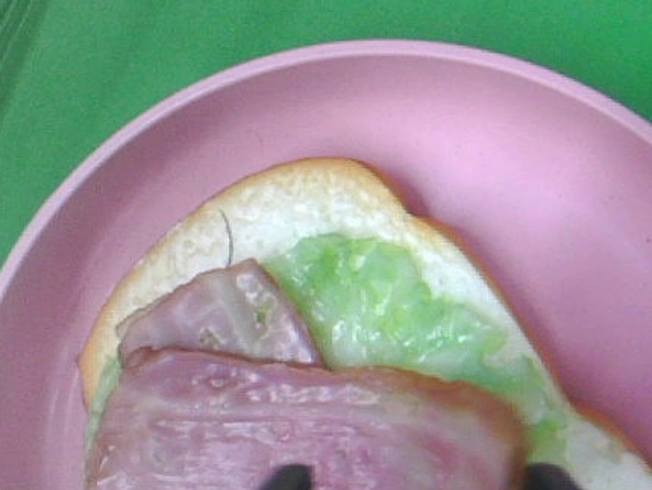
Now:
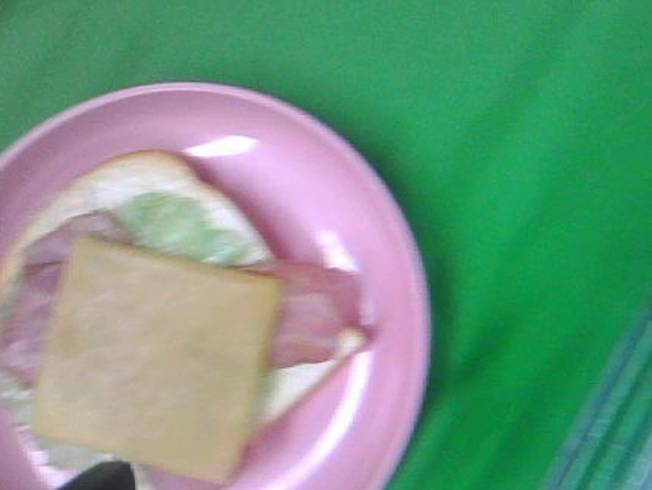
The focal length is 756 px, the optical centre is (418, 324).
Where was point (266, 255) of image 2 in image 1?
[519, 345]
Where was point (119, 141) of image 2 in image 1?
[277, 140]
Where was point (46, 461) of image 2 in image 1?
out of view
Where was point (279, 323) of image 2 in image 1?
hidden
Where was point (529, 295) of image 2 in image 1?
out of view
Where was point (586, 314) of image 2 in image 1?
out of view
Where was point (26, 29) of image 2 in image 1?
out of view
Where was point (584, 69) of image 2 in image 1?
out of view
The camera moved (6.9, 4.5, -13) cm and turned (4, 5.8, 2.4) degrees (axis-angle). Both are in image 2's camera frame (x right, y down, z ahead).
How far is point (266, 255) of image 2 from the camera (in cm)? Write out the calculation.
Same point in image 1: (519, 345)
Lens distortion: small
Without the rotation = (519, 345) rotated by (-4, -5.8, -2.4) degrees = (444, 395)
Parallax in x = 444 − 266 = 178 px
Pixels from centre = 444 − 418 = 26 px
Depth = (focal length × move right − pixels from centre × move ahead) / parallax = (756 × 6.9 − 26 × (-13)) / 178 = (5216.4 − (-338)) / 178 = 5554.4 / 178 = 31.2 cm
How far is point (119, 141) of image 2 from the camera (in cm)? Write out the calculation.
Same point in image 1: (277, 140)
Lens distortion: small
Without the rotation = (277, 140) rotated by (-4, -5.8, -2.4) degrees = (192, 199)
Parallax in x = 192 − 119 = 73 px
Pixels from centre = 192 − 418 = -226 px
Depth = (focal length × move right − pixels from centre × move ahead) / parallax = (756 × 6.9 − (-226) × (-13)) / 73 = (5216.4 − 2938) / 73 = 2278.4 / 73 = 31.2 cm
